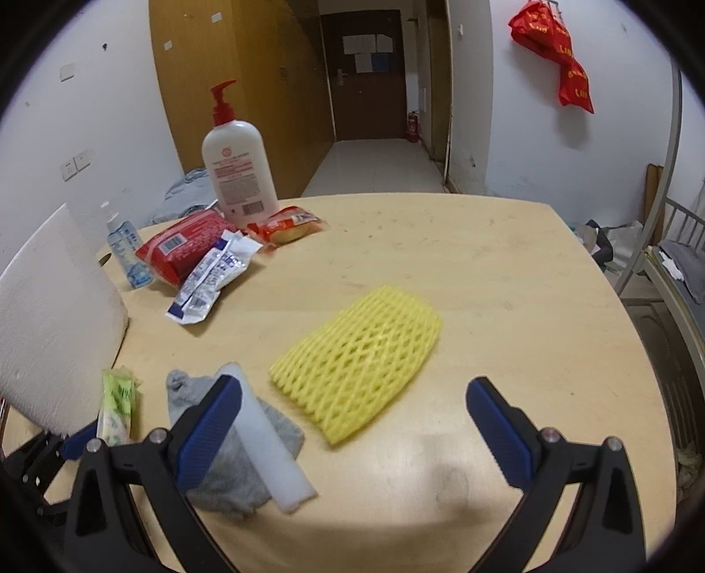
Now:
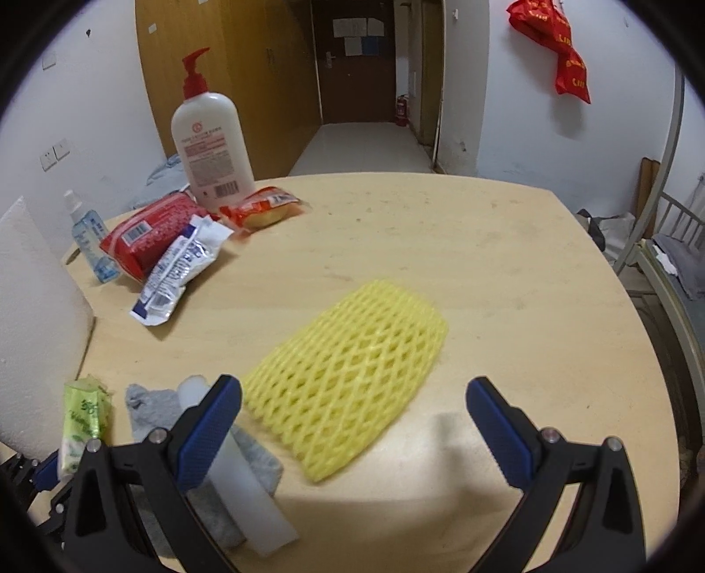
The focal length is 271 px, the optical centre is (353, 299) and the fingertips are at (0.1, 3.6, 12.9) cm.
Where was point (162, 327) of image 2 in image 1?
[199, 326]
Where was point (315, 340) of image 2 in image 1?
[335, 331]
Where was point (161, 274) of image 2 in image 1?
[196, 280]
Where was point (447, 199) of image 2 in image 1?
[449, 217]
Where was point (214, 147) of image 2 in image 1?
[242, 170]
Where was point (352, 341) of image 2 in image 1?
[364, 332]
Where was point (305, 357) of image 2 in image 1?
[326, 344]
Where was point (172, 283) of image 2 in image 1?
[208, 288]
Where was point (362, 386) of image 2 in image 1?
[371, 365]
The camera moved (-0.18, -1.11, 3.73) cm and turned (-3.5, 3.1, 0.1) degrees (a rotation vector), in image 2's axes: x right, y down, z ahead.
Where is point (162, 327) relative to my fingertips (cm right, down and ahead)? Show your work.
Match in image 1: (199, 326)
Lens distortion: too large to triangulate
Depth ≈ 18.0 cm
Right of the camera ≈ -15.6 cm
Down from the camera ≈ 2.3 cm
From the fingertips = (right, down, depth) − fingertips = (-15.6, 2.3, 18.0) − (0.1, 3.6, 12.9) = (-15.7, -1.3, 5.1) cm
Between the fingers? no
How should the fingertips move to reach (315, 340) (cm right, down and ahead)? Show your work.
Match in image 1: (335, 331)
Lens distortion: small
With the camera's turn undone = (335, 331) rotated by (3.5, -3.1, -0.1) degrees = (320, 314)
Parallax in y = 314 − 340 = -26 px
Pixels from centre = 314 − 299 = 15 px
Depth = (focal length × move down − pixels from centre × move ahead) ÷ parallax = (271 × (-1.11) − 15 × 3.73) ÷ (-26) = (-300.81 − 55.95) ÷ (-26) = -356.76 ÷ (-26) = 13.7 cm
Right of the camera = (x − centre x) × depth ÷ focal length = (315 − 353) × 13.7 ÷ 271 = -1.9 cm
Down from the camera = (y − centre y) × depth ÷ focal length = (340 − 299) × 13.7 ÷ 271 = 2.1 cm
From the fingertips = (right, down, depth) − fingertips = (-1.9, 2.1, 13.7) − (0.1, 3.6, 12.9) = (-2.0, -1.5, 0.8) cm
Between the fingers? maybe
